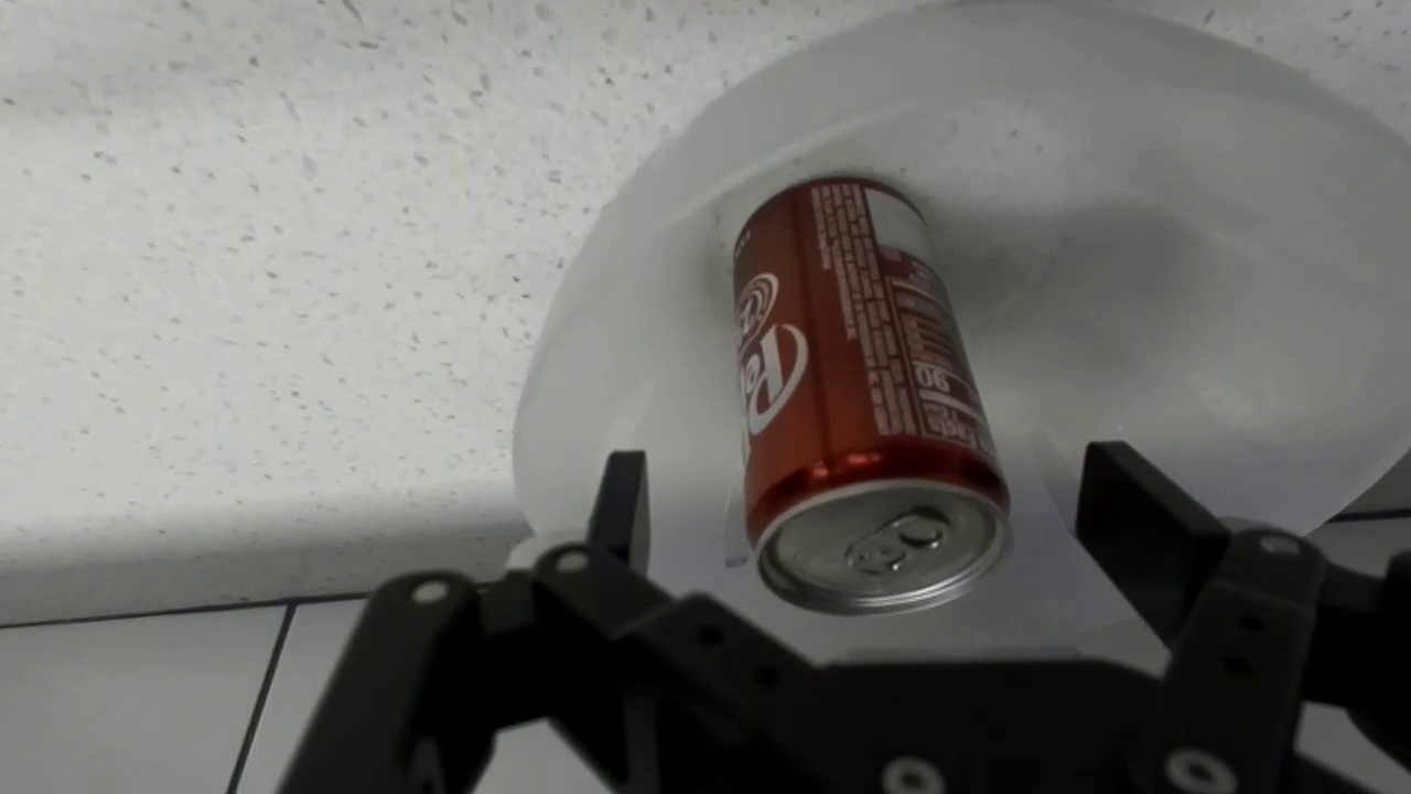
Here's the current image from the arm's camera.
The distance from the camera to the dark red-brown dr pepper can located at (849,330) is 0.179 m.
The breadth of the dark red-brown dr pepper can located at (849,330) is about 0.052 m.
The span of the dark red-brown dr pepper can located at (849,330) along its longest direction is 0.113 m.
